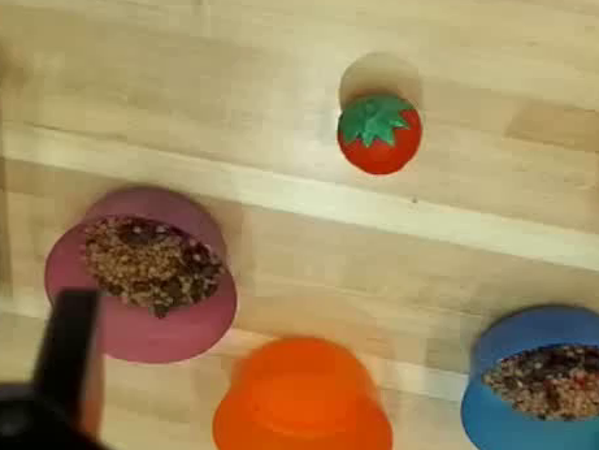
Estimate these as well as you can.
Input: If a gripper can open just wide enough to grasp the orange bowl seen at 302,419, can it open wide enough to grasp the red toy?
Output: yes
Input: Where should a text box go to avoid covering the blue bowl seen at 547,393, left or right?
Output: left
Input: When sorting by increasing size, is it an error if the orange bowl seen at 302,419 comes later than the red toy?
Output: no
